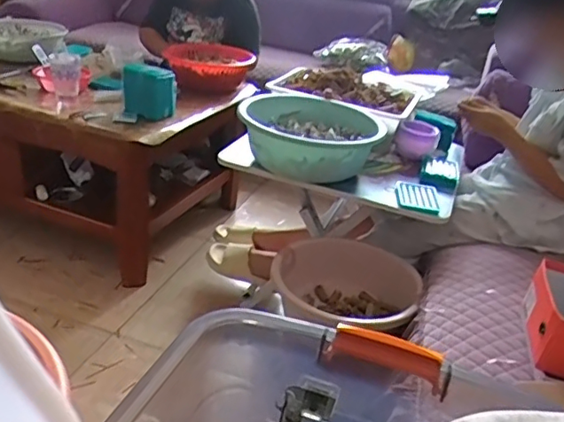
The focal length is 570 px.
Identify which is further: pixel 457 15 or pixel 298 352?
pixel 457 15

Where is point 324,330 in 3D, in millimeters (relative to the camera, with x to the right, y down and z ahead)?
(33, 94, 444)

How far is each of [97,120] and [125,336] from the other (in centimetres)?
62.5

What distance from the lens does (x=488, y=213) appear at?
4.641 feet

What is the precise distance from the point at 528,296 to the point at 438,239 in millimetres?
388

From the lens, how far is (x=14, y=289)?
5.584ft

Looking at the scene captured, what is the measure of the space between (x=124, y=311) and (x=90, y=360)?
0.221 meters

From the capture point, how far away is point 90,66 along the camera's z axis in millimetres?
2212

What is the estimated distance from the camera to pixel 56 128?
1614mm

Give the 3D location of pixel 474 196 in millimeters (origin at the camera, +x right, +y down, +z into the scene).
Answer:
(497, -38, 1456)

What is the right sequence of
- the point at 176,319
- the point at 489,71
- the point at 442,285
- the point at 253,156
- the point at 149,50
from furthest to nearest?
the point at 149,50 → the point at 489,71 → the point at 176,319 → the point at 253,156 → the point at 442,285

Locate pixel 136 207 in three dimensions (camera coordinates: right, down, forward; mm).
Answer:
(-427, -12, 1654)

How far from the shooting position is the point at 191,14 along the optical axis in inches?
90.31

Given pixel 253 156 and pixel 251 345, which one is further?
pixel 253 156

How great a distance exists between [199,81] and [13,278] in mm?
875

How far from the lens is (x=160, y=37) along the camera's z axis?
7.758 feet

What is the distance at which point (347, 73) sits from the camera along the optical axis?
5.508 ft

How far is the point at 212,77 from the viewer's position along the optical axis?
6.334 ft

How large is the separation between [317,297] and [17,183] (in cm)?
109.4

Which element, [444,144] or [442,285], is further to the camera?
[444,144]

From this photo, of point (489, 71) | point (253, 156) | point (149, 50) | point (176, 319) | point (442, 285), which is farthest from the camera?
point (149, 50)

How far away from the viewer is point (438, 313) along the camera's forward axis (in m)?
1.092

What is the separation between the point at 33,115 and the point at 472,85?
2002mm
